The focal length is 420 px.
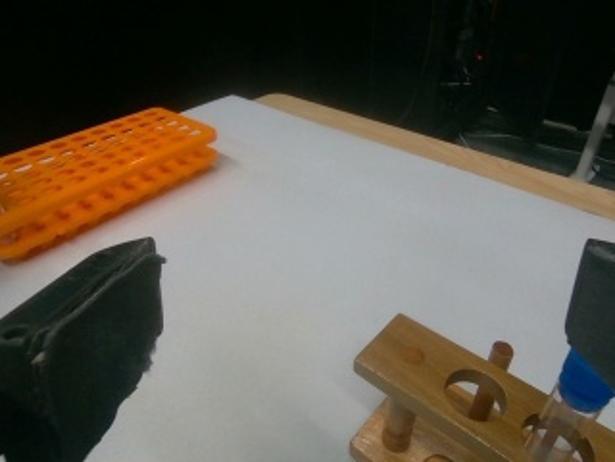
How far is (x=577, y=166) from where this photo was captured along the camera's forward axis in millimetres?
1564

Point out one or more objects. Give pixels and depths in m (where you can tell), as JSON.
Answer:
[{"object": "wooden rack", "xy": [450, 395]}, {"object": "blue-capped tube", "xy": [573, 399], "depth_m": 0.126}]

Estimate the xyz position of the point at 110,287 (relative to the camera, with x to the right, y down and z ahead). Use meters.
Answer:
(-0.032, 0.009, 0.070)

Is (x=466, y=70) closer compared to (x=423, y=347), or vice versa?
(x=423, y=347)

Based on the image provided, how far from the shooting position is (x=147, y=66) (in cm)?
123.3

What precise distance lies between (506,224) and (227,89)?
1335 mm

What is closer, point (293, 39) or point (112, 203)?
point (112, 203)

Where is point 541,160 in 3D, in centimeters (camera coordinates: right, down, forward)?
(101.3, -30.4, 177.0)

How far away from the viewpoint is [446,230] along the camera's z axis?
38.2 centimetres

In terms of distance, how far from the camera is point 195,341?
0.959ft

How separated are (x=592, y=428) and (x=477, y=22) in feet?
7.053

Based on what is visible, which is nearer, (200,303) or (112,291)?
(112,291)

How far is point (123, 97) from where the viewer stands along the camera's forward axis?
1205mm

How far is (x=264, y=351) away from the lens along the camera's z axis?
0.930ft

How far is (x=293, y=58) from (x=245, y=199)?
1.400 meters

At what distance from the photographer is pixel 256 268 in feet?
1.151

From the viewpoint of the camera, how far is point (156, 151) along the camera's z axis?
0.435 metres

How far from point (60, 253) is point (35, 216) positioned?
0.040 meters
